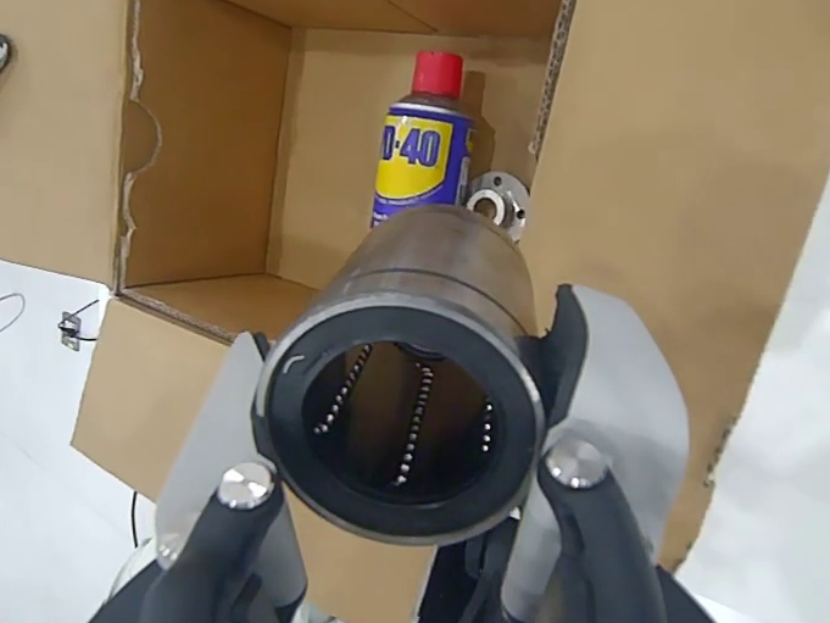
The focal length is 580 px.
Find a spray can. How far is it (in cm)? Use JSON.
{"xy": [423, 168], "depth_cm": 39.7}
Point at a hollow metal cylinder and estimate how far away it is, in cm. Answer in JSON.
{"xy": [401, 410], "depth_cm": 12.7}
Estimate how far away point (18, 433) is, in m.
2.14
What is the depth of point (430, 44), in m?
0.46
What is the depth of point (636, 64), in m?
0.23
